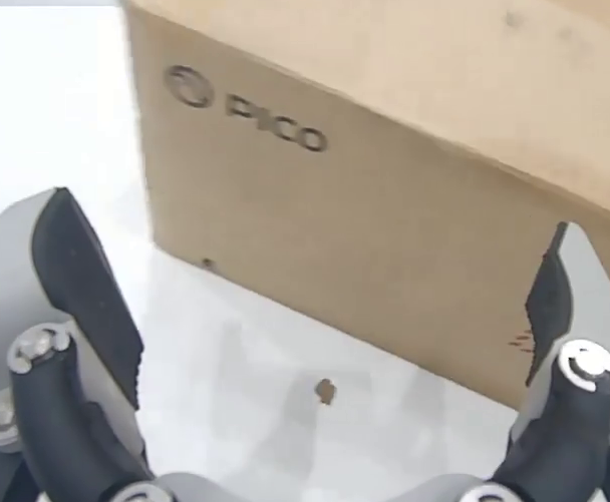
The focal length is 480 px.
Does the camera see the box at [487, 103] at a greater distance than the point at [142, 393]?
no
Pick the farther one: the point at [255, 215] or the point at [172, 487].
the point at [255, 215]
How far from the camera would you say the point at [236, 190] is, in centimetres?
21.0 centimeters
